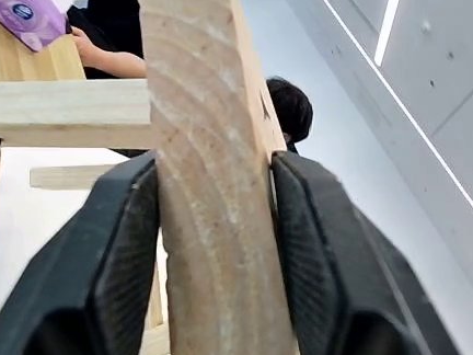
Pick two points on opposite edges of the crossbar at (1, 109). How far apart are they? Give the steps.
Physical span ≈ 2.3 cm
Edge pixels: (1, 83), (1, 137)
Span in pixels = 137 - 83 = 54 px
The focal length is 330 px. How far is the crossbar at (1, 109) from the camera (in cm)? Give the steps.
Depth = focal length × physical span / span in pixels = 330 × 2.3 / 54 = 14.1 cm
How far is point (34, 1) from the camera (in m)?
0.538
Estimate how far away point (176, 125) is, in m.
0.092
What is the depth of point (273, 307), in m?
0.075
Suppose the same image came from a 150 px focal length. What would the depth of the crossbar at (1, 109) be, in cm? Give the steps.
Depth = focal length × physical span / span in pixels = 150 × 2.3 / 54 = 6.4 cm
